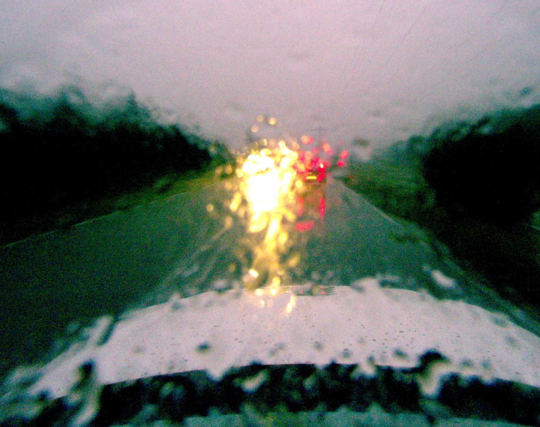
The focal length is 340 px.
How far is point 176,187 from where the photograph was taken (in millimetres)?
19548

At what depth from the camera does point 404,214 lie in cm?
863

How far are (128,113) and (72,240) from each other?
54.5ft

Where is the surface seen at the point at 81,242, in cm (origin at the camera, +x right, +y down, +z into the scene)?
(-358, 50, 715)

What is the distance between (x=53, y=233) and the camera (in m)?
8.23

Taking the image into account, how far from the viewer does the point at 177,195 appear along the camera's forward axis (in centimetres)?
1567

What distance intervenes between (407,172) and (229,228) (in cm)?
935

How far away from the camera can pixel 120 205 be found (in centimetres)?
1224

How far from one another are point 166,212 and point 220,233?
3726mm

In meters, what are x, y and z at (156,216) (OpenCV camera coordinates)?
(-3.06, 0.03, 9.84)

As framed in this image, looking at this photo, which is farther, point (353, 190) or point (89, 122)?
point (89, 122)

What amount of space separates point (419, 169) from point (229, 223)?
9519mm

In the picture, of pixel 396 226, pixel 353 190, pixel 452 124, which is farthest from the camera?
pixel 353 190

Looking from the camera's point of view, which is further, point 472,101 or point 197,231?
point 472,101

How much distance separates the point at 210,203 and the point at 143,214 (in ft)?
7.54

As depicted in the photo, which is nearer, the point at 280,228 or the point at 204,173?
the point at 280,228

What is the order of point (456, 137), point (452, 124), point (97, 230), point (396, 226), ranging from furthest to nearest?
point (452, 124) > point (456, 137) > point (97, 230) > point (396, 226)

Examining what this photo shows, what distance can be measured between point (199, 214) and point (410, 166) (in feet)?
28.9

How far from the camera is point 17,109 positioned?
12.8 metres

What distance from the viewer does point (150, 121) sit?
32.2m

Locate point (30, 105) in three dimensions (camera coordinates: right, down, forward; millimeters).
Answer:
(-9781, -4437, 14555)

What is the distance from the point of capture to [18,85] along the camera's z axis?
551 inches

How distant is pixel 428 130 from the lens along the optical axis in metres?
13.3
